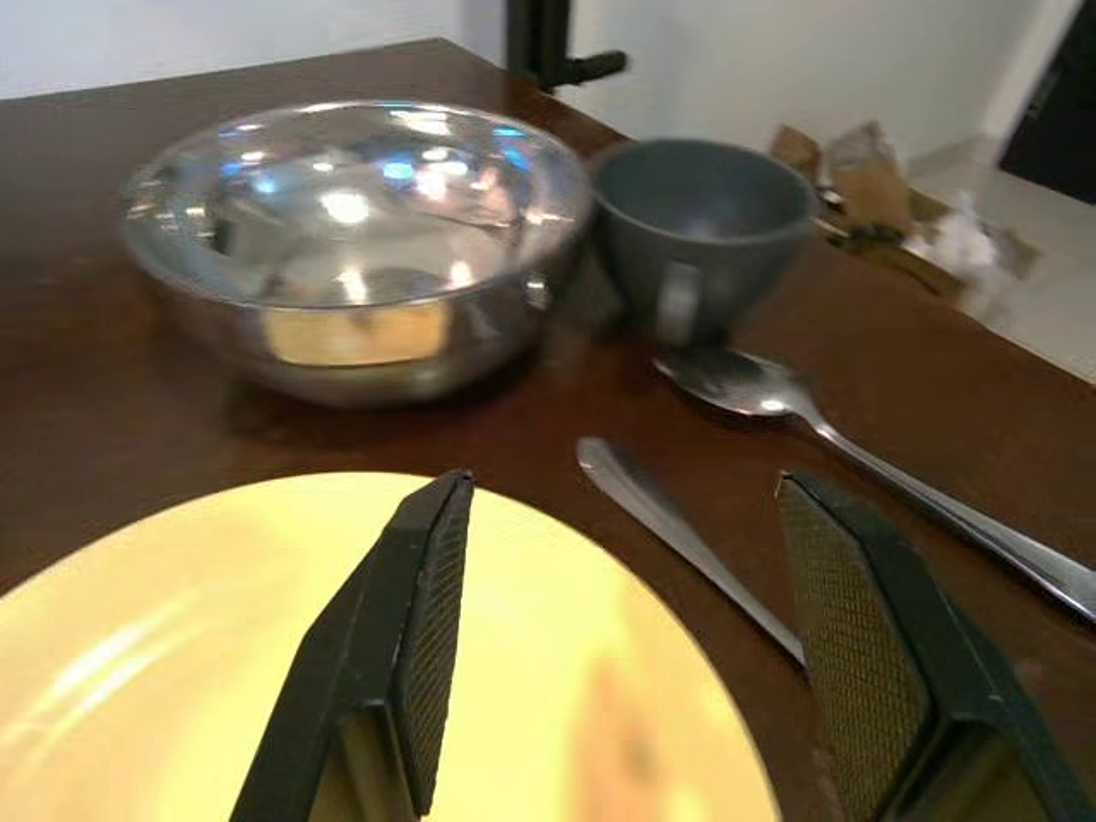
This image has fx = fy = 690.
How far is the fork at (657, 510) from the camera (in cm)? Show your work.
Actual size ~ 9.0 cm
Opposite edges: (579, 441), (789, 628)
Apparent size = sqrt((789 - 579)**2 + (628 - 441)**2) = 281 px
Depth = focal length * actual size / apparent size = 690 * 9.0 / 281 = 22.1 cm
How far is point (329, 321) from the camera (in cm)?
19.9
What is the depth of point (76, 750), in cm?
15.5
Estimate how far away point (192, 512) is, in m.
0.189
